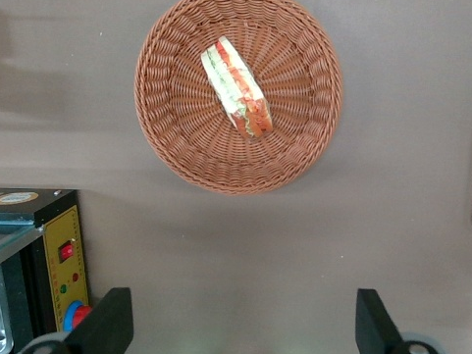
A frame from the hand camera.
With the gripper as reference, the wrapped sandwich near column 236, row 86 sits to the left.
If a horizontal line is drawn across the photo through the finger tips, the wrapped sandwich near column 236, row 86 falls above it.
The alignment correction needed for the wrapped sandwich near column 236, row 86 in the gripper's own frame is 3.6cm left and 10.7cm up.
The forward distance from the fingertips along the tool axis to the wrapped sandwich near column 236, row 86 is 34.2cm.
